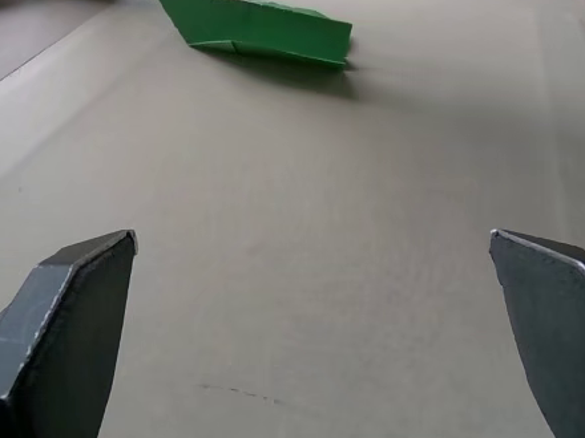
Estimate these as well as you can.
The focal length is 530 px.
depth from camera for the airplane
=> Somewhere near 34.9 centimeters.
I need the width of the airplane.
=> Something like 3.4 centimeters.
